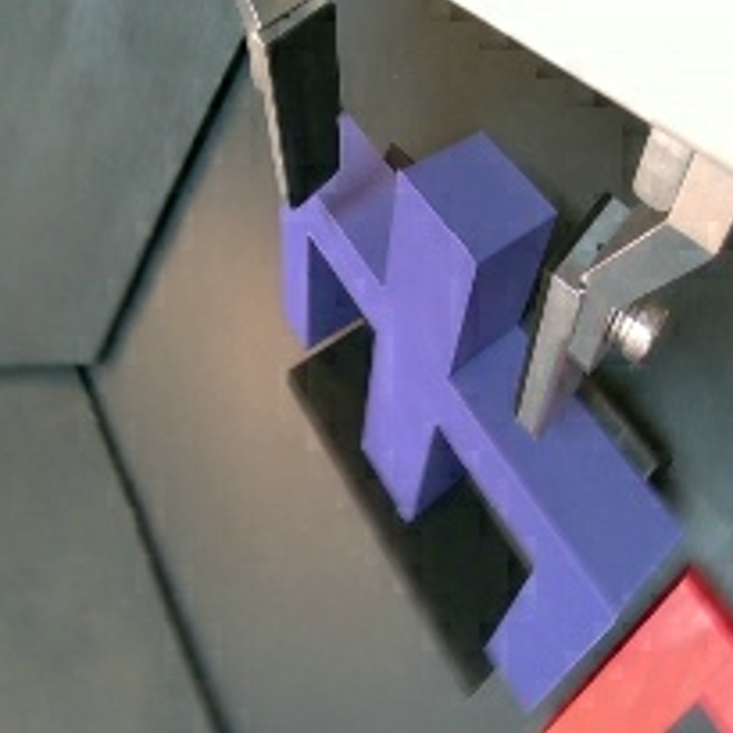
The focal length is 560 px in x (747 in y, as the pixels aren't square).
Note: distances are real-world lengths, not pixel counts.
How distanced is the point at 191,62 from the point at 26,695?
272mm

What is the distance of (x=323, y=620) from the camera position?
266 mm

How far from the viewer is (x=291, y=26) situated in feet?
0.462

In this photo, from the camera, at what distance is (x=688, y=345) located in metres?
0.189

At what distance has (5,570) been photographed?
1.062ft

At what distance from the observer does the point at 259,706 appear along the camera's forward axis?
0.285 metres

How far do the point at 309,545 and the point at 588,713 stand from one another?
143 mm

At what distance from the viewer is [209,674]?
0.307m

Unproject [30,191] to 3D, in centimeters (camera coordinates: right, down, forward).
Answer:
(-20.0, -7.8, 33.9)

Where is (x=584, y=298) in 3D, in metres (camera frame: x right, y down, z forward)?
(0.042, -0.010, 0.105)

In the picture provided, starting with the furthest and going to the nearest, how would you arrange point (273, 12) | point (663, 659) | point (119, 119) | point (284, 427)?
point (119, 119)
point (284, 427)
point (663, 659)
point (273, 12)

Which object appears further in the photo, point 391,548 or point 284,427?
point 284,427

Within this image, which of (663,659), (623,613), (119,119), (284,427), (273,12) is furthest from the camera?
(119,119)

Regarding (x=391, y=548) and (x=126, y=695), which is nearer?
(x=391, y=548)

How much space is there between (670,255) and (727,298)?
114mm

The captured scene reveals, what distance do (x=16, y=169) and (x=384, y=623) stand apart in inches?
11.42

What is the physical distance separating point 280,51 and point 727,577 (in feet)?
0.598

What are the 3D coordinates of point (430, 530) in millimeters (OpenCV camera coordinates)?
(25, 47, 210)

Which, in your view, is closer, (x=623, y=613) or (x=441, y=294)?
(x=441, y=294)

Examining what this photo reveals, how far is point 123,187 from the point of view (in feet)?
1.105

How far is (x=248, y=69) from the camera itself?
12.58 inches

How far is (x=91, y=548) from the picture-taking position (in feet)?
1.092

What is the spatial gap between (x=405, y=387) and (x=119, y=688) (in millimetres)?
226
